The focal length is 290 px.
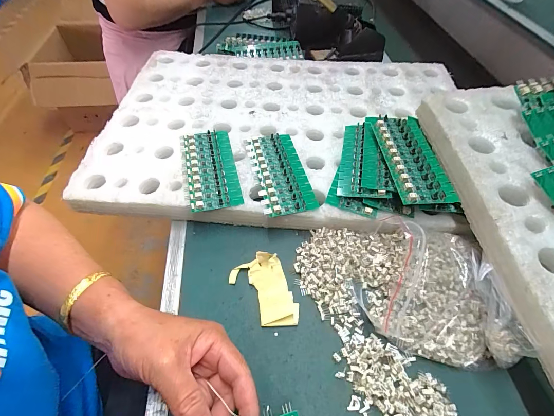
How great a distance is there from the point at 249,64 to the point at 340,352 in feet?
1.676

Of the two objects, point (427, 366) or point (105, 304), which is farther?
point (427, 366)

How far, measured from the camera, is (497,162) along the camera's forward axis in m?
0.313

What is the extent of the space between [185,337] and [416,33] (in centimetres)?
83.7

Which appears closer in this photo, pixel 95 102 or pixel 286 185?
pixel 286 185

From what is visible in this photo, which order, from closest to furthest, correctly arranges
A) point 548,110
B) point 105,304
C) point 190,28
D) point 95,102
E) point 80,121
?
point 105,304
point 548,110
point 190,28
point 95,102
point 80,121

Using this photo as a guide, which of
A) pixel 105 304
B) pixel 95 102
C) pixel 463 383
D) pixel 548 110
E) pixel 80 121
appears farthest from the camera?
pixel 80 121

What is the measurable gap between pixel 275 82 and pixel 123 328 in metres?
0.450

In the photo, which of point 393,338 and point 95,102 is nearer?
point 393,338

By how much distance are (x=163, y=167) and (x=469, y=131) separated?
382 mm

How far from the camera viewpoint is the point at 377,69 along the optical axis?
54.4 centimetres

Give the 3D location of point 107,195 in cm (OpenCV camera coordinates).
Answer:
(-20.7, -1.5, 35.3)

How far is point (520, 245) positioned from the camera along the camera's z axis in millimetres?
259

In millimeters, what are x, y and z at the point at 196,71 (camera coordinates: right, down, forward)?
(-149, -251, 531)

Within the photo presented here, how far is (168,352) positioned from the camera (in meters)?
0.205

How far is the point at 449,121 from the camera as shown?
347mm

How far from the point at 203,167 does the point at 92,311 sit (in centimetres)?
20.5

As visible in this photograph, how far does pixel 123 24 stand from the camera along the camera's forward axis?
691 millimetres

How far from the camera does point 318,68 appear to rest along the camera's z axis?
0.549 metres

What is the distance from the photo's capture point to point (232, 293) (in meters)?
0.318

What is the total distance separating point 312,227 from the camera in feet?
1.181

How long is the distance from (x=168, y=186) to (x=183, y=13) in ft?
2.025

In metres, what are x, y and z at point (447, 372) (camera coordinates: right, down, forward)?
(0.161, 0.154, 0.272)
